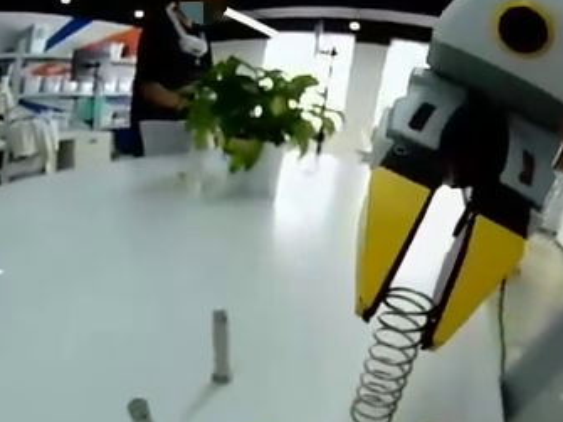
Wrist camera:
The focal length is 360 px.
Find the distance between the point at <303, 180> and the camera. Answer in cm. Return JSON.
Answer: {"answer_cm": 113.9}
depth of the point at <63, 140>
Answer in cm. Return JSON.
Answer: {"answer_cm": 253.9}
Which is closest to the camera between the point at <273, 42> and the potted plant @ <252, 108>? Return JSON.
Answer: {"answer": "potted plant @ <252, 108>"}
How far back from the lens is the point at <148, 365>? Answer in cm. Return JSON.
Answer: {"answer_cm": 25.2}
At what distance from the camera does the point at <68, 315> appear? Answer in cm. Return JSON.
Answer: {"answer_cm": 30.1}
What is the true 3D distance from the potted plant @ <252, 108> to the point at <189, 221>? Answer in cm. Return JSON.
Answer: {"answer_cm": 32.4}
